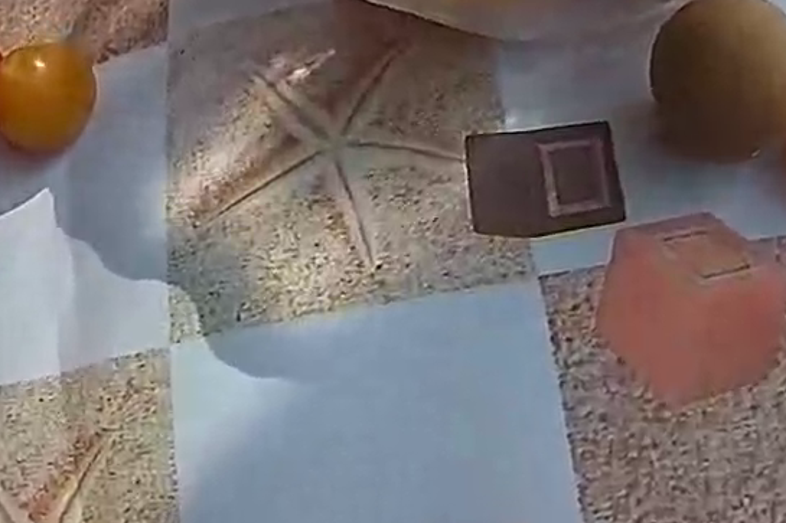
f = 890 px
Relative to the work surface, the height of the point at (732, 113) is 1.8 centimetres.
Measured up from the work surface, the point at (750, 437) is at 0.0 centimetres.
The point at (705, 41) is 2.3 centimetres above the work surface.
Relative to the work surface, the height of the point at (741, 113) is 1.8 centimetres.
